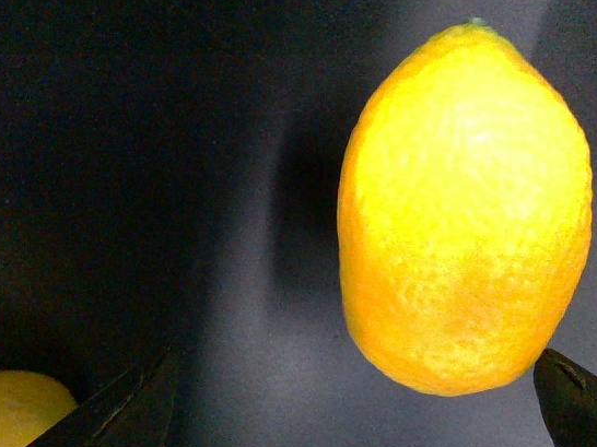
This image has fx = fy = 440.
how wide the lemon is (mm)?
50 mm

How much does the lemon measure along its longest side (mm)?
77 mm

